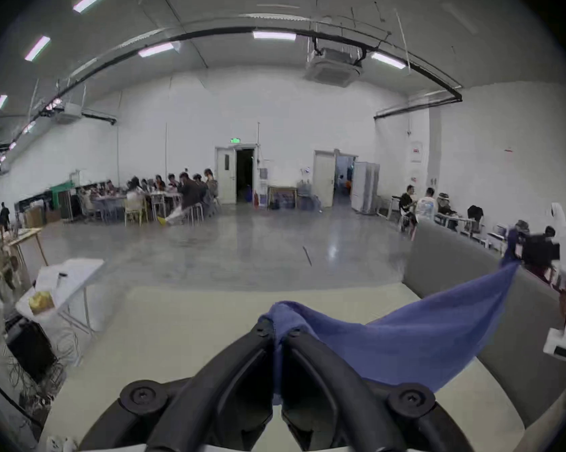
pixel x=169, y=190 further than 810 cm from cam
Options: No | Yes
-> No
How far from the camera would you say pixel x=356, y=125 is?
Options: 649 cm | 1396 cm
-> 649 cm
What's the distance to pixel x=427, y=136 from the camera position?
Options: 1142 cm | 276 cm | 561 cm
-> 561 cm
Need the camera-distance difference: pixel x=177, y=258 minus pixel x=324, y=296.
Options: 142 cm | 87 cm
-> 142 cm
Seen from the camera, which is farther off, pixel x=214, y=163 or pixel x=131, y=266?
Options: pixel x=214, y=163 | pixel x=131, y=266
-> pixel x=214, y=163
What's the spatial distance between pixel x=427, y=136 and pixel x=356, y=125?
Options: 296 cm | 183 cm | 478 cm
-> 296 cm
